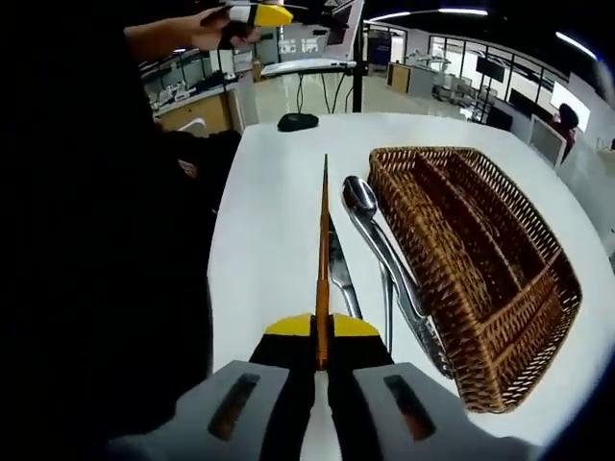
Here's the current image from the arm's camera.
Input: Estimate the camera's range to the surface at <405, 329>.
Output: About 15.7 centimetres
Input: Find the depth of the surface at <245, 103>.
Output: About 174.2 centimetres
Input: Estimate depth: the surface at <448, 216>.
Output: About 23.1 centimetres
Input: Would the surface at <438, 225> be more than 10 centimetres from the camera in this shot?
Output: Yes
Input: Give me the depth of the surface at <455, 121>.
Output: About 53.1 centimetres
Input: Along the viewing direction, how far away is the surface at <416, 313>?
Output: About 16.6 centimetres
Input: Estimate the camera's range to the surface at <385, 97>.
Output: About 350.3 centimetres
Input: Checking: how far is the surface at <416, 313> from the surface at <455, 121>?
Output: About 70.9 centimetres
